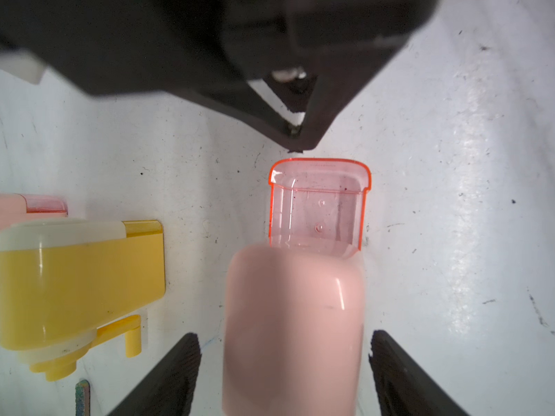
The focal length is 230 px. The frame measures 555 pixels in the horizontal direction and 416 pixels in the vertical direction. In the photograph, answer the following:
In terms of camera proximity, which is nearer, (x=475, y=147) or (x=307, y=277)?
(x=307, y=277)

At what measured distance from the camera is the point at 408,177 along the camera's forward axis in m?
0.140

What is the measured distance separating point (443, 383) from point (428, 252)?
0.070m

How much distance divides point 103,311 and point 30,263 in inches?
1.88

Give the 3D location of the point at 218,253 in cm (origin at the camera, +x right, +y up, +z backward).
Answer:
(-4.4, -3.2, -17.2)

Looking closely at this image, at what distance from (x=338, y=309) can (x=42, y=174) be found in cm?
30.0

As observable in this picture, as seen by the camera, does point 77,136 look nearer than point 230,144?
No

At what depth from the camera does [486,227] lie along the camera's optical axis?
13.0cm

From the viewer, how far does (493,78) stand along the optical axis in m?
0.129

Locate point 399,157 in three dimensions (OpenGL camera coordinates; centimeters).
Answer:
(7.2, 2.8, -14.1)

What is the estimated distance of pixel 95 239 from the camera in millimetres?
141

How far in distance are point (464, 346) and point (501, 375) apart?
2.1 cm

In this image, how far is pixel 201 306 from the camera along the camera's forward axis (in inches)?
6.92

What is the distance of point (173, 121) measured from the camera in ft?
0.603

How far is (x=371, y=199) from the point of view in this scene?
145mm

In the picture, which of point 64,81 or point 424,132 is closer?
point 424,132

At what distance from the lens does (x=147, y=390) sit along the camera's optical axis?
6.3 cm

